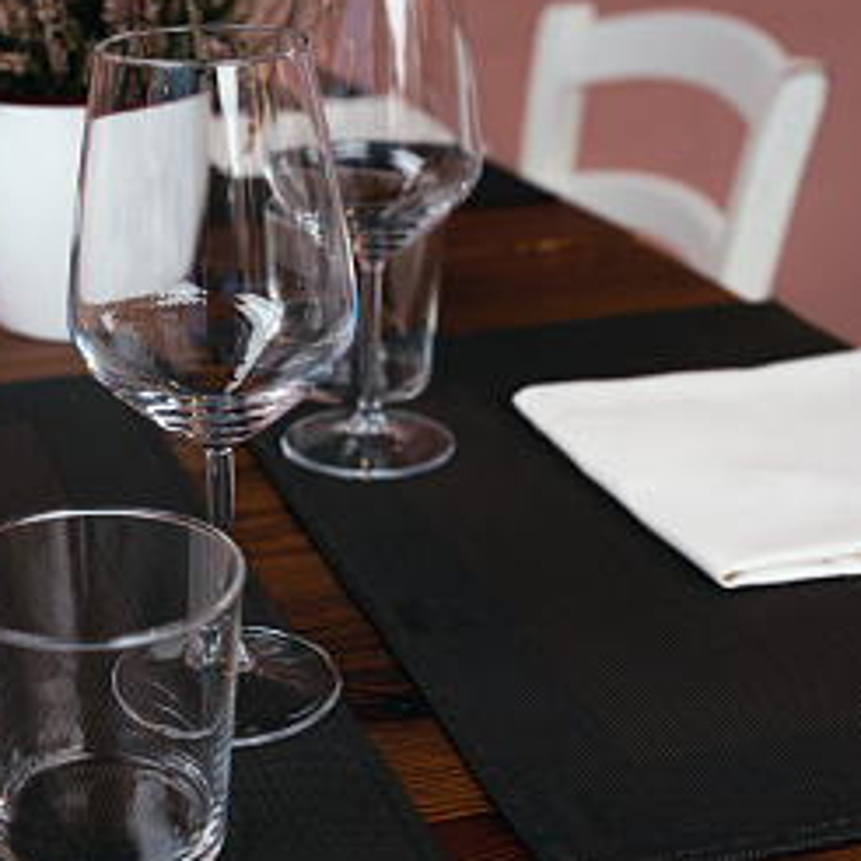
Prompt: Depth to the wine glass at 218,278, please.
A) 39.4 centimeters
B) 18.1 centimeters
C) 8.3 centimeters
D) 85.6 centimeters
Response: D)

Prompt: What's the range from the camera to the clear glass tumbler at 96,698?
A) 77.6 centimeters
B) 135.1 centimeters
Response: A)

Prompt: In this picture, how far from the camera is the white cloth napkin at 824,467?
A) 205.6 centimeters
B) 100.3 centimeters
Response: B)

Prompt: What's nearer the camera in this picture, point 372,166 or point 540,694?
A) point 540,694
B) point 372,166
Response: A)

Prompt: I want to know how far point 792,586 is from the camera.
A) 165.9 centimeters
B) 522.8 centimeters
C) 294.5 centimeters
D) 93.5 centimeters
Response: D)

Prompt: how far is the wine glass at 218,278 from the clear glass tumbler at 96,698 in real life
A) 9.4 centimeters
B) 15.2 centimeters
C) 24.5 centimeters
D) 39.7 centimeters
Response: B)

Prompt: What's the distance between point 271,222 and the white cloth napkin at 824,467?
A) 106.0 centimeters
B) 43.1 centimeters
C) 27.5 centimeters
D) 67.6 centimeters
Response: C)

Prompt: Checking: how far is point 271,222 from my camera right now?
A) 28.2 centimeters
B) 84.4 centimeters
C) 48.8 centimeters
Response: B)

